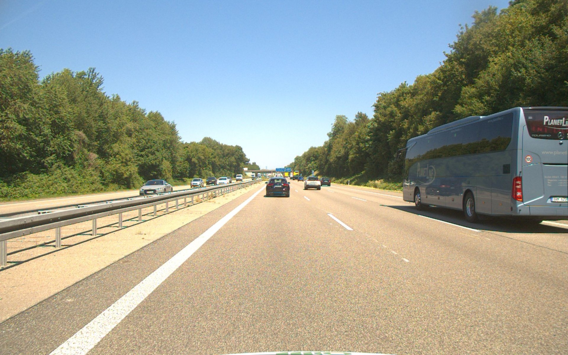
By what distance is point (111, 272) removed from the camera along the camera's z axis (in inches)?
288

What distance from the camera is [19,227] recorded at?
7698 mm

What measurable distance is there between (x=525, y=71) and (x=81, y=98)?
61.4 meters

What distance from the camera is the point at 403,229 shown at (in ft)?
44.6

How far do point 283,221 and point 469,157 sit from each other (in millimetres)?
6916

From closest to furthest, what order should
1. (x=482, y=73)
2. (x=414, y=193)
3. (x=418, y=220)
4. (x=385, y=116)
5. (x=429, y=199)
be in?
(x=418, y=220) < (x=429, y=199) < (x=414, y=193) < (x=482, y=73) < (x=385, y=116)

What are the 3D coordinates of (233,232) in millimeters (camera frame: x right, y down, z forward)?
(-1436, 1444, 12439)

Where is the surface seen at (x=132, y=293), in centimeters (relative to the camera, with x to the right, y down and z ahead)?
(-198, 143, 605)

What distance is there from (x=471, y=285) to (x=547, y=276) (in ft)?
5.28

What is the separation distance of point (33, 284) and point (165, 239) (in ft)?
15.3

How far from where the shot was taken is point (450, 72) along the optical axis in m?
45.6

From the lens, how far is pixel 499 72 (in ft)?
125

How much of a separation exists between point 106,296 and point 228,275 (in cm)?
185

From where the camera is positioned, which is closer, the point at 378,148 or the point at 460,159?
the point at 460,159

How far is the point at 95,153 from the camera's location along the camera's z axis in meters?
71.4

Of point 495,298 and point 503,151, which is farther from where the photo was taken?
point 503,151

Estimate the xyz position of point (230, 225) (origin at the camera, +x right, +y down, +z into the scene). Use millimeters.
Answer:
(-1745, 1438, 14252)

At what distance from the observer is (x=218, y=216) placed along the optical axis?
17430 millimetres

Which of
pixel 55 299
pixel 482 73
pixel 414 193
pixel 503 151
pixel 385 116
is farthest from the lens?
pixel 385 116

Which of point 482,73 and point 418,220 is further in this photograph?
point 482,73

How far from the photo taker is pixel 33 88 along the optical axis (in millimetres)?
52422

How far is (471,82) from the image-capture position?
155ft

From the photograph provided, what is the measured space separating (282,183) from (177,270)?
2629 cm
